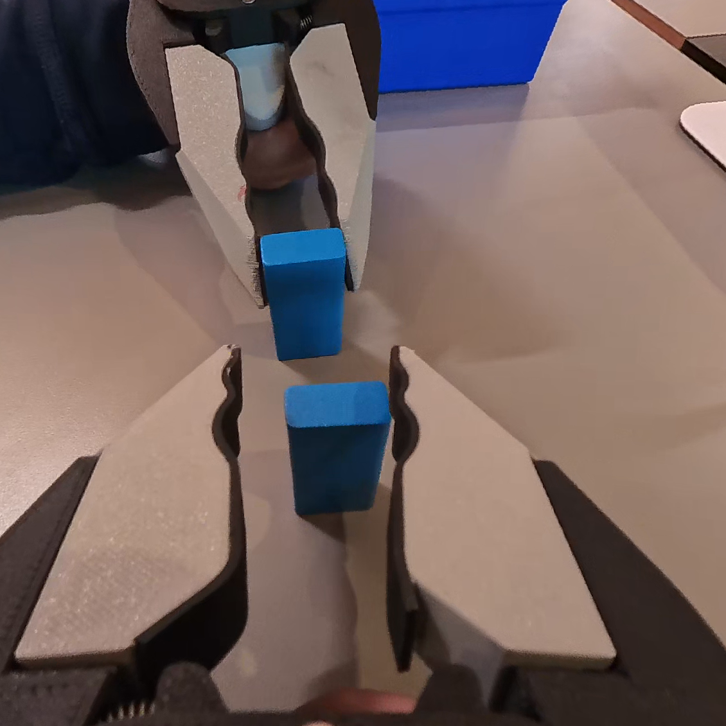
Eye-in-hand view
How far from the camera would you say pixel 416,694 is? 6.0 inches
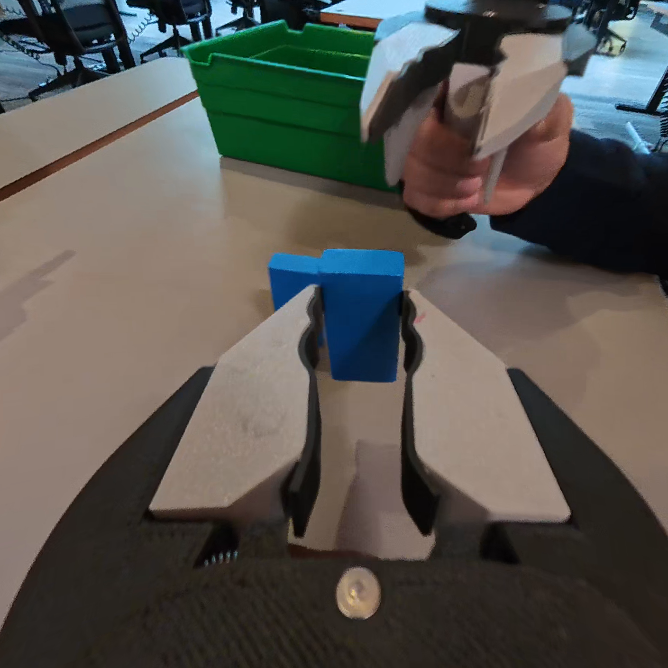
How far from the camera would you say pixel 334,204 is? 15.0 inches
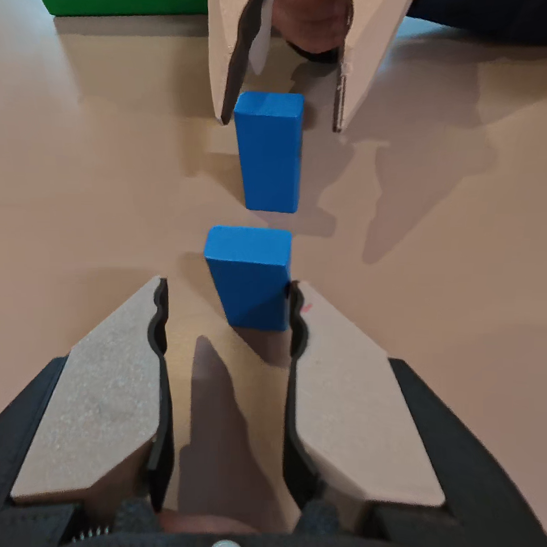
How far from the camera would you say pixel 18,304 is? 7.3 inches
